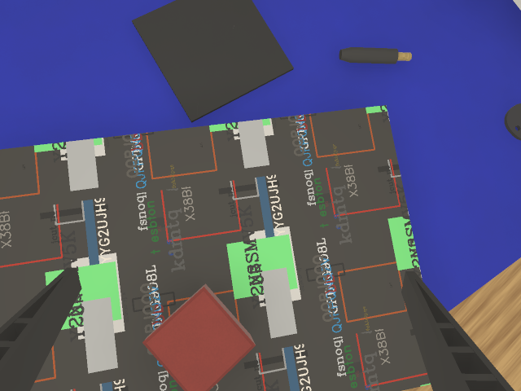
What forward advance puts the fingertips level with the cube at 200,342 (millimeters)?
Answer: 34 millimeters or so.
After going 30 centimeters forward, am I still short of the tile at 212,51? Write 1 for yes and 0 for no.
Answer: 0
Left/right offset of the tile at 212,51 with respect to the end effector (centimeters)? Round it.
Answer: 3 centimeters to the left, approximately.
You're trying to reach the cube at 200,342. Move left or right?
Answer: left
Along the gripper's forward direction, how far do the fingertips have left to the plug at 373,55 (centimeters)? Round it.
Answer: 19 centimeters.
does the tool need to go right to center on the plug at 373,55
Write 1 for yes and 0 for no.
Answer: 1
